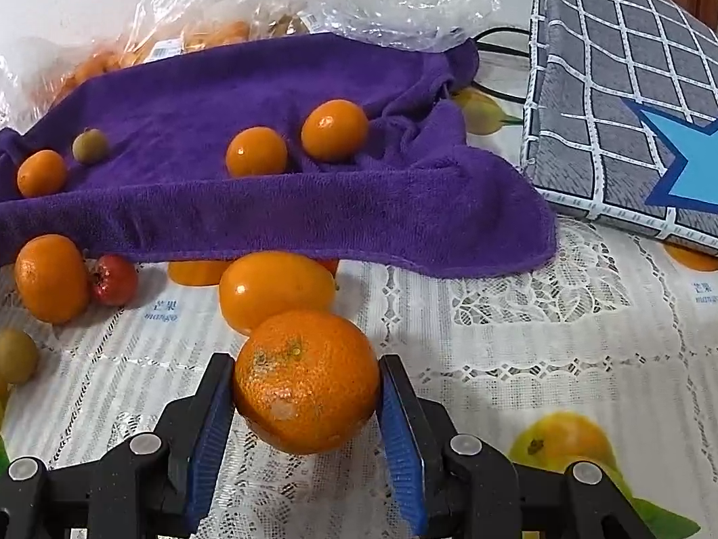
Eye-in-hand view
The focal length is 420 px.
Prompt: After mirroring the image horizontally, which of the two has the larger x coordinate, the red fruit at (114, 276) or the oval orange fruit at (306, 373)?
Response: the red fruit

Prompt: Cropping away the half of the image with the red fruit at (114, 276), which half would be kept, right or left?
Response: right

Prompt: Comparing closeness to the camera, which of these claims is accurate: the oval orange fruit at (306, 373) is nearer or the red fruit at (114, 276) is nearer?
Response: the oval orange fruit is nearer

